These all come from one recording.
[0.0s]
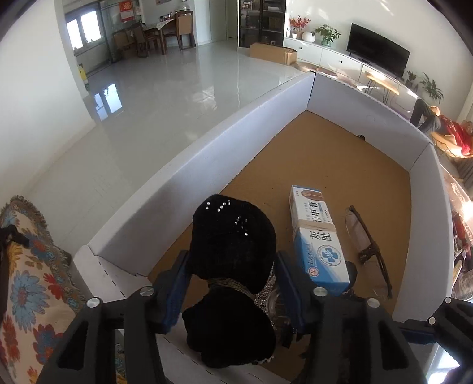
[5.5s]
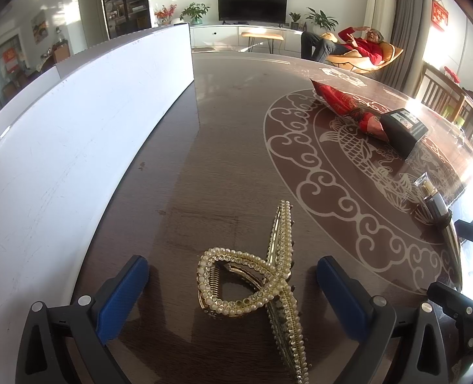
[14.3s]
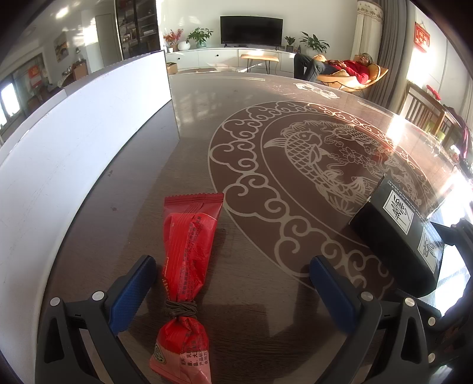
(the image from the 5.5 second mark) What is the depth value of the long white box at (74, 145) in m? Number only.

0.091

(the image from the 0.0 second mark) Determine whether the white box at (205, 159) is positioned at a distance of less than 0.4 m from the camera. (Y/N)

Y

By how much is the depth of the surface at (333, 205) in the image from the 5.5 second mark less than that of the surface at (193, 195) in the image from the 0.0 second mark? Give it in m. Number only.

0.046

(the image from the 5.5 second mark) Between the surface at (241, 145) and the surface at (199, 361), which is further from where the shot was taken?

surface at (241, 145)

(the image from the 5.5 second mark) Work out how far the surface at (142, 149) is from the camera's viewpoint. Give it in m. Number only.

0.178

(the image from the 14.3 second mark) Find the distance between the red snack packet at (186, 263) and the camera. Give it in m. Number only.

0.071

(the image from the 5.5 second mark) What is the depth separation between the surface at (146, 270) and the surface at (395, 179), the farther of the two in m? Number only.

0.059

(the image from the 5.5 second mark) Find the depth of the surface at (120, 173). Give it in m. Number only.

0.150

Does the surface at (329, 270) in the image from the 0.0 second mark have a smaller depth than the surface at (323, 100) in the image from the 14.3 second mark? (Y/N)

Y

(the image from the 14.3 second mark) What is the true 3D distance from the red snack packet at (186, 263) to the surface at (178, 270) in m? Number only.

0.005

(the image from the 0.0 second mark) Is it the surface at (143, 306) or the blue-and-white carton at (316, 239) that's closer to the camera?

surface at (143, 306)

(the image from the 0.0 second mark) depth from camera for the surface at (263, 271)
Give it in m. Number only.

0.094

